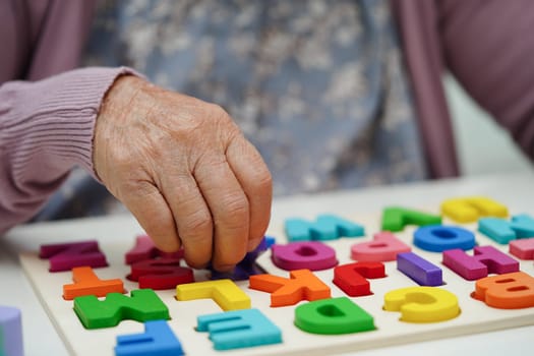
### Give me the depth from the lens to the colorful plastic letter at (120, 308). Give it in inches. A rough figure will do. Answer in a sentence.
From the lens, the colorful plastic letter at (120, 308) is about 23 inches away.

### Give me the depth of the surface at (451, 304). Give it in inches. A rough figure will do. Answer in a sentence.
From the lens, the surface at (451, 304) is about 22 inches away.

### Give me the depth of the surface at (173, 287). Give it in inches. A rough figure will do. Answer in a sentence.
From the lens, the surface at (173, 287) is about 24 inches away.

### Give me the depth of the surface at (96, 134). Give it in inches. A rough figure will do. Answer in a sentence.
From the lens, the surface at (96, 134) is about 25 inches away.

